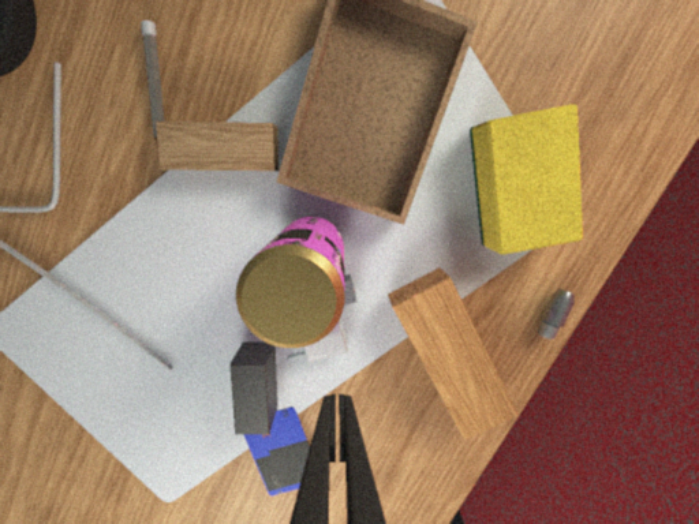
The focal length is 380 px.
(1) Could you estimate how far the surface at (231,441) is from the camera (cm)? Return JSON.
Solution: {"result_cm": 34.9}
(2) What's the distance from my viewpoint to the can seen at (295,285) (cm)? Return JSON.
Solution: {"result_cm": 17.7}
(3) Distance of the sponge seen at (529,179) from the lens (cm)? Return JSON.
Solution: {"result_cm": 26.2}
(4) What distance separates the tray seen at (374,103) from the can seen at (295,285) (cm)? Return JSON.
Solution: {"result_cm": 17.4}
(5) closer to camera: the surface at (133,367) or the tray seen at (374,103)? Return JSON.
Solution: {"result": "tray seen at (374,103)"}
